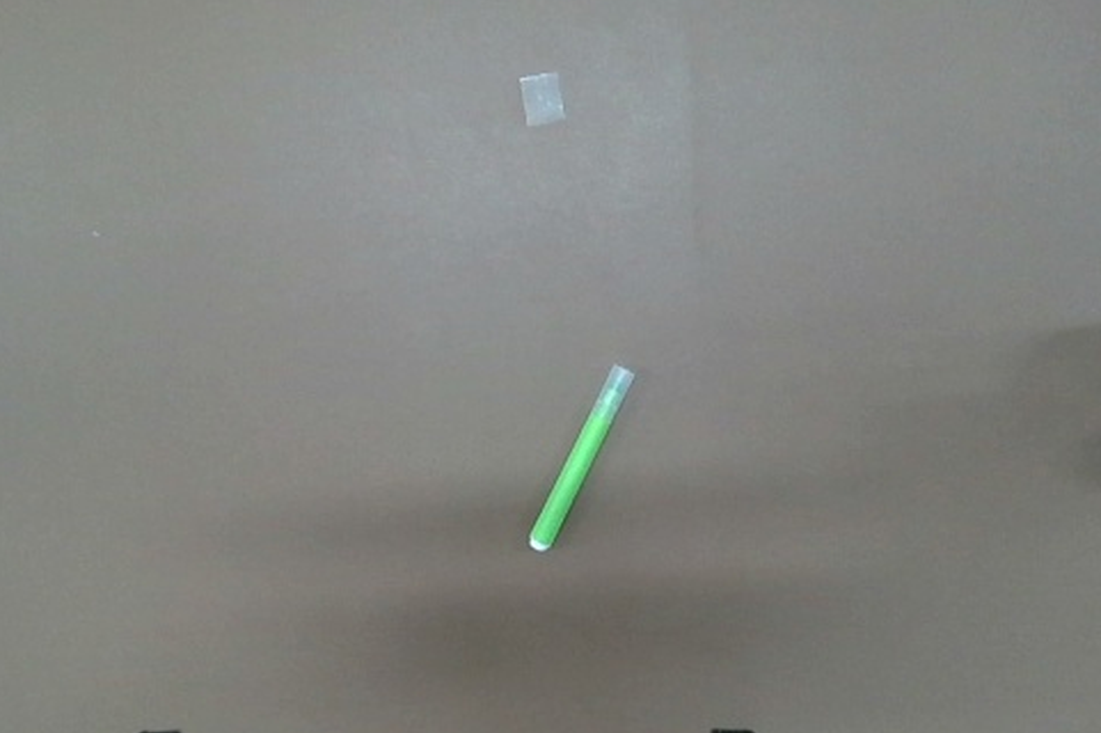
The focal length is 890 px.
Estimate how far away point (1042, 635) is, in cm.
58.1
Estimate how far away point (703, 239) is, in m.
0.56
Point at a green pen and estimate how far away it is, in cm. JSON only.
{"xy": [593, 436], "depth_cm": 56.9}
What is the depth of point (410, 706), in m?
0.61
